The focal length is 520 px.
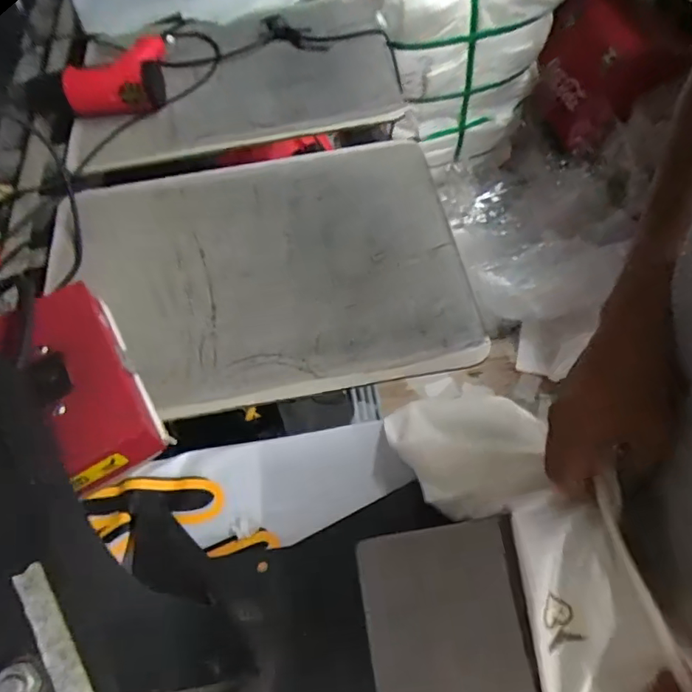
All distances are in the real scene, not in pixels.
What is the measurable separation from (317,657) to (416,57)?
1386 mm

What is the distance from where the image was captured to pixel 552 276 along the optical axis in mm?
1364

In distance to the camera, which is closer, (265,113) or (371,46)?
(265,113)

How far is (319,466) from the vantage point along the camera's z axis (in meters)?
0.553

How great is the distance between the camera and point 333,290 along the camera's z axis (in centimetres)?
66.8

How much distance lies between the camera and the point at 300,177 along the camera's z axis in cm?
77.7

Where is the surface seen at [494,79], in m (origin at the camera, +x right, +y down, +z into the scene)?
(0.434, -0.778, 1.525)

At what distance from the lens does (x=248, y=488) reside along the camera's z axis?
54.1cm

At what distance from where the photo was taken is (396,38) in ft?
4.310

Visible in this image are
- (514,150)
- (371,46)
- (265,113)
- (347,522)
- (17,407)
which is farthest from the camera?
(514,150)

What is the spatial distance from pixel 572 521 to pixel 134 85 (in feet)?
2.772

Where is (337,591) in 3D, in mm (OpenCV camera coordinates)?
(-8, 224, 476)

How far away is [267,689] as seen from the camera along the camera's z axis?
0.434m

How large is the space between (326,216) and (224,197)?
154 millimetres

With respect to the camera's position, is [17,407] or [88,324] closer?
[17,407]

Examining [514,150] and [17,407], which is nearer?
[17,407]

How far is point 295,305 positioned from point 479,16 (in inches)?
44.22

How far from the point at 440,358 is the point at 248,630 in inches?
13.55

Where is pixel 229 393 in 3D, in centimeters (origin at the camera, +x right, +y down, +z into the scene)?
(-13.4, 5.5, 60.2)

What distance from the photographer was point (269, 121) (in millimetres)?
893

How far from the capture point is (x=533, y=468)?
446 millimetres

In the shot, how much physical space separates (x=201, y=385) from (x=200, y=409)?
0.089 feet

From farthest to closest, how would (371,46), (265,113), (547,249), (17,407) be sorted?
(547,249) → (371,46) → (265,113) → (17,407)
